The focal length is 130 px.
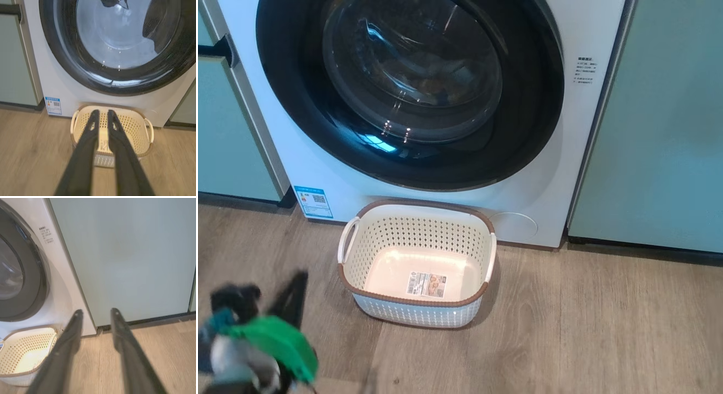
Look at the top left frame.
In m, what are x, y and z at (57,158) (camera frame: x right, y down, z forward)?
(-0.166, 0.248, 0.561)

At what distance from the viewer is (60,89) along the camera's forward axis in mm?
580

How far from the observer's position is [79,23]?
1.338 ft

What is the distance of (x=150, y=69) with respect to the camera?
44.9 centimetres

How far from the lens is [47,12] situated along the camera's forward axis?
1.196 feet

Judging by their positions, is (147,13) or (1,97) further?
(1,97)

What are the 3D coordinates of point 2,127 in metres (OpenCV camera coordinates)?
(-0.473, 0.146, 0.671)

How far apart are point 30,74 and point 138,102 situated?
467mm

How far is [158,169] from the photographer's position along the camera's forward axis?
546 mm

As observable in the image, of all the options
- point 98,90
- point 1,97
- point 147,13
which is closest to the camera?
point 147,13

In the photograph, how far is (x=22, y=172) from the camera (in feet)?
1.71

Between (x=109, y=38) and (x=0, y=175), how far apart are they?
640 mm

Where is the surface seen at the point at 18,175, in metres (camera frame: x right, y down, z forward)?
(-0.301, 0.293, 0.510)

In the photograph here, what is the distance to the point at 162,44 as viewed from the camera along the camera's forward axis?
405 millimetres

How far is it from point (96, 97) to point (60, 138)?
0.26 meters

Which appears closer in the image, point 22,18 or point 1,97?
point 22,18

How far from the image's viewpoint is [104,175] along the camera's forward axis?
20.32 inches

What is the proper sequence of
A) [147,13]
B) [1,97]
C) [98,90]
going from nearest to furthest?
1. [147,13]
2. [98,90]
3. [1,97]

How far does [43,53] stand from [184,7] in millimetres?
453

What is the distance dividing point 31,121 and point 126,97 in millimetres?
498

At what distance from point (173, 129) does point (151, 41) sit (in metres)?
0.53

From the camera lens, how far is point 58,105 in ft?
2.12
